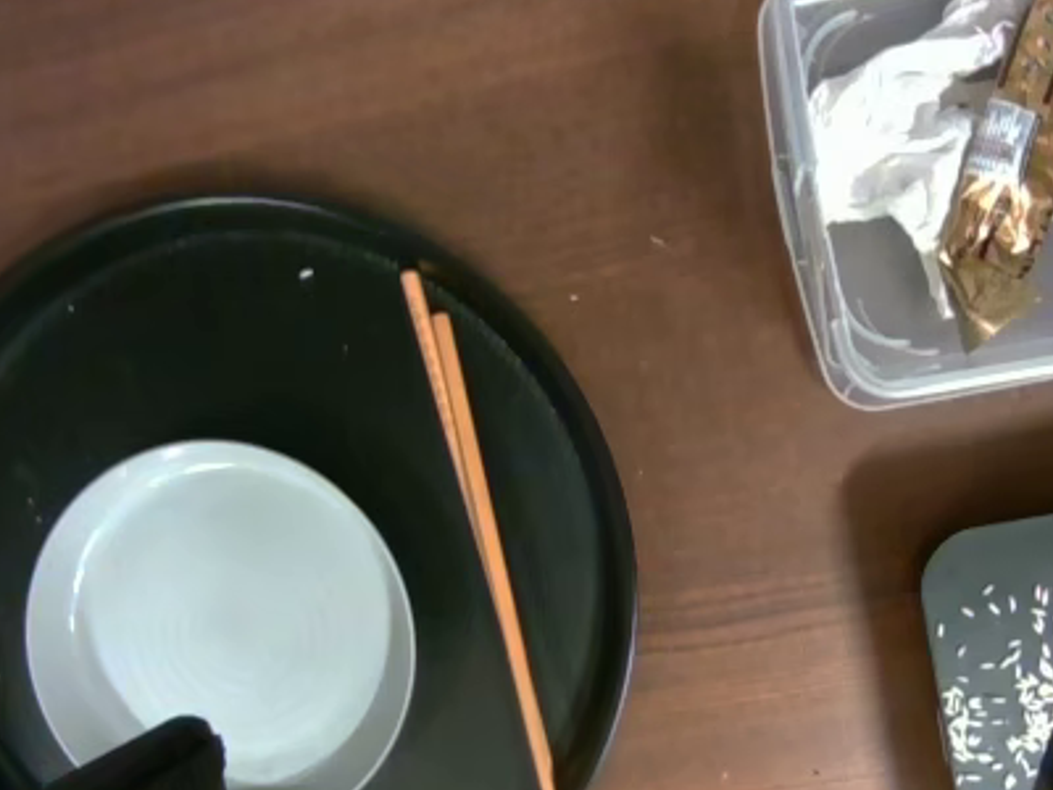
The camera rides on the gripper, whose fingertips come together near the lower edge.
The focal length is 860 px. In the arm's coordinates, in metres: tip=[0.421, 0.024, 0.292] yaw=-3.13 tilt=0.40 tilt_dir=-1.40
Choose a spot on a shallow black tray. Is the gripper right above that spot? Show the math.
Shallow black tray: at (201, 322)
Spot straight below the gripper: (671, 508)
Gap right in the image ≈ -0.221 m
Gap up in the image ≈ 0.087 m
Image right, in the arm's axes = (cos(yaw), sin(yaw)) = (cos(-3.13), sin(-3.13)) = (-1.000, -0.012)
Image up, in the arm's axes = (-sin(yaw), cos(yaw)) = (0.012, -1.000)
Move = gap right × image right + gap up × image up = -0.221 × (-1.000, -0.012) + 0.087 × (0.012, -1.000) = (0.222, -0.084) m
Target = tip + move = (0.421, 0.024) + (0.222, -0.084) = (0.643, -0.060) m
Length of the move = √(0.222² + (-0.084)²) = 0.237 m
Lined up (within 0.02 m)? 0.237 ≥ 0.02, so no
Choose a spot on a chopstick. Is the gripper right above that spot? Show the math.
Chopstick: at (435, 338)
Spot straight below the gripper: (671, 508)
Gap right in the image ≈ -0.107 m
Gap up in the image ≈ 0.077 m
Image right, in the arm's axes = (cos(yaw), sin(yaw)) = (cos(-3.13), sin(-3.13)) = (-1.000, -0.012)
Image up, in the arm's axes = (-sin(yaw), cos(yaw)) = (0.012, -1.000)
Move = gap right × image right + gap up × image up = -0.107 × (-1.000, -0.012) + 0.077 × (0.012, -1.000) = (0.108, -0.076) m
Target = tip + move = (0.421, 0.024) + (0.108, -0.076) = (0.529, -0.052) m
Length of the move = √(0.108² + (-0.076)²) = 0.132 m
Lined up (within 0.02 m)? 0.132 ≥ 0.02, so no
